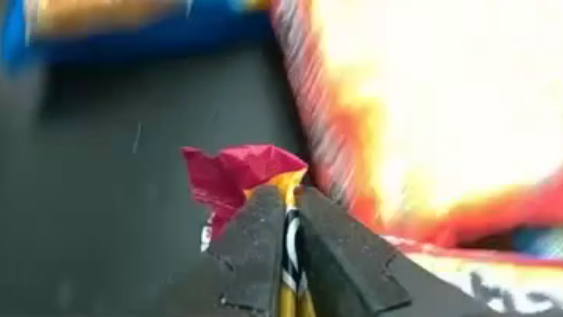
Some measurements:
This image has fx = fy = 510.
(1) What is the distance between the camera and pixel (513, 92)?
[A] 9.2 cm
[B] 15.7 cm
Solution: [B]
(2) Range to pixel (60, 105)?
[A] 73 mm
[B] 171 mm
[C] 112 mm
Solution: [B]
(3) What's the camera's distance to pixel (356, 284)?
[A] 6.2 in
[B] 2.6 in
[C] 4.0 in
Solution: [B]
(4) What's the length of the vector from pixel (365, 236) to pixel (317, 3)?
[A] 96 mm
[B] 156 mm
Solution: [A]
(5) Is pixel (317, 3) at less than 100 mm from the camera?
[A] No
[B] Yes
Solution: [A]
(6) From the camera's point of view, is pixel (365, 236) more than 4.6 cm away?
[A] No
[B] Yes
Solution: [B]
